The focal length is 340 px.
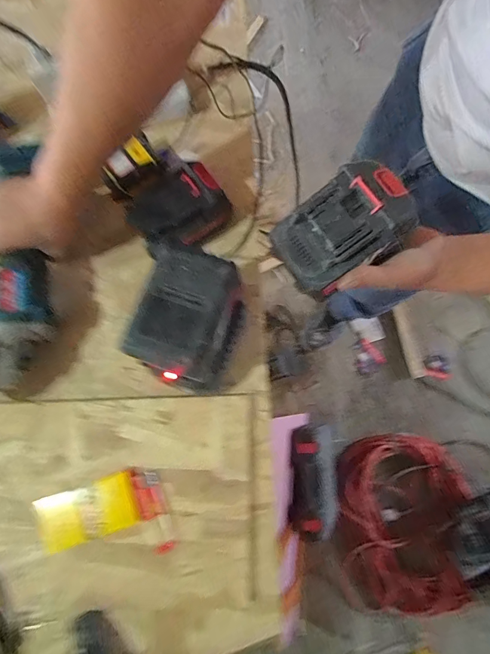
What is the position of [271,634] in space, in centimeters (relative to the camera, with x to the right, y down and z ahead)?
(2.8, 32.3, 35.4)

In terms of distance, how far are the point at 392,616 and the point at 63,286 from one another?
1393 millimetres

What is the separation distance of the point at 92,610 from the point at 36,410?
0.23m

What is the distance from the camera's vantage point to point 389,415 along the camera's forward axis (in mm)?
1183

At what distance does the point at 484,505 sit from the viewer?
3.506 feet

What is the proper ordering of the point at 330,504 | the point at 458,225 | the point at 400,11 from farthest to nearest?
the point at 400,11 > the point at 330,504 > the point at 458,225

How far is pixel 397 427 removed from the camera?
1.17m

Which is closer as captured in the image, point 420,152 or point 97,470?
point 97,470

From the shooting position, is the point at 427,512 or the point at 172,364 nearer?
the point at 172,364

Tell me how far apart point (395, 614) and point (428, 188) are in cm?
130.9

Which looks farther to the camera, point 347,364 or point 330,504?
point 347,364

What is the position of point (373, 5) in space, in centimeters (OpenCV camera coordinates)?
(61.4, -153.9, 161.6)

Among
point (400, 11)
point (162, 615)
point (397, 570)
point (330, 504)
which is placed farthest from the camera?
point (400, 11)

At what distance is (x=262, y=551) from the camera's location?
14.51 inches

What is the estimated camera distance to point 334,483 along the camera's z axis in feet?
3.45

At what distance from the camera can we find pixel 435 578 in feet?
3.54

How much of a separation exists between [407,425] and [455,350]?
0.34 m

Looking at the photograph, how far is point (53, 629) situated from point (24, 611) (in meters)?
0.04

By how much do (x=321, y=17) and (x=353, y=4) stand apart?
182 millimetres

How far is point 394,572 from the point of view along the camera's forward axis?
3.580 feet

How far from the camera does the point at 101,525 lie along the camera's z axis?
0.36 m

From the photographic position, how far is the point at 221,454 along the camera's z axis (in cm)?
38.2

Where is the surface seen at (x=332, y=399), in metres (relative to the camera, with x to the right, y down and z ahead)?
(0.306, 0.252, 1.180)
